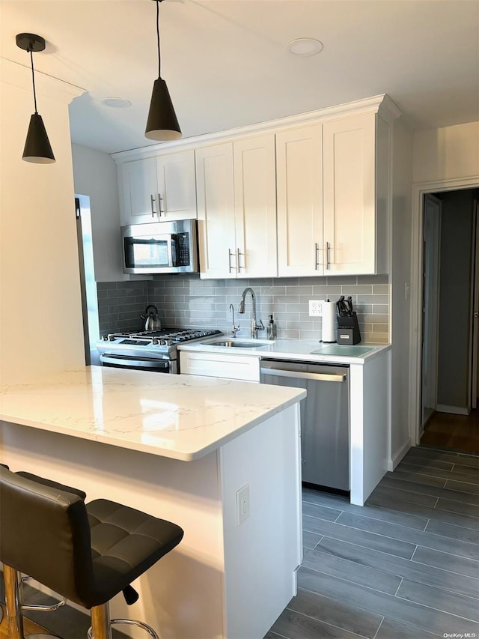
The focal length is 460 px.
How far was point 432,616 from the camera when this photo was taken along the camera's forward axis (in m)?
1.96

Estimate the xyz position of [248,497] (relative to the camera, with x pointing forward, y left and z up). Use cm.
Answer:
(170, -3, -66)

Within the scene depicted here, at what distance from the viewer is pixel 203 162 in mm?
3680

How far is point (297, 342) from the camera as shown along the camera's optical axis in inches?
140

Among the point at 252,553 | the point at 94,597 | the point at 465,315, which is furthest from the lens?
the point at 465,315

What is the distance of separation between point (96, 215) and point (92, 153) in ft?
1.69

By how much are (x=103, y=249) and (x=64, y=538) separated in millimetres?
3147

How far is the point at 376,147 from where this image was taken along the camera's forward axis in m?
2.95

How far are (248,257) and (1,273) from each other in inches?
71.8

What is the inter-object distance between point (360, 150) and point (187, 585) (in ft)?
8.72

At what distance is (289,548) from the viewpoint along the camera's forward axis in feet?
6.64

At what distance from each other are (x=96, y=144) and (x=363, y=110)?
2.13 metres

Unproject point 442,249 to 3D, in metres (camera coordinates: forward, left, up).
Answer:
(4.64, -2.06, 0.71)

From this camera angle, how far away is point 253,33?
80.9 inches

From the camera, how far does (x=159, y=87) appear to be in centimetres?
167

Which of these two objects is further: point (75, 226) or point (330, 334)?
point (330, 334)

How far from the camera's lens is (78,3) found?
1802 mm

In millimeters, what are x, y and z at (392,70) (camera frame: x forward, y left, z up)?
(2475, -827, 1347)

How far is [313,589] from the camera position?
2145 mm

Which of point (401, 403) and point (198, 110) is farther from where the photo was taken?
point (401, 403)

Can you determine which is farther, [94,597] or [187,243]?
[187,243]

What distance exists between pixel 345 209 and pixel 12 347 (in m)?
2.21

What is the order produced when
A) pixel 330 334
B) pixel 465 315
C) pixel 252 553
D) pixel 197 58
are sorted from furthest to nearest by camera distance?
pixel 465 315 > pixel 330 334 > pixel 197 58 > pixel 252 553
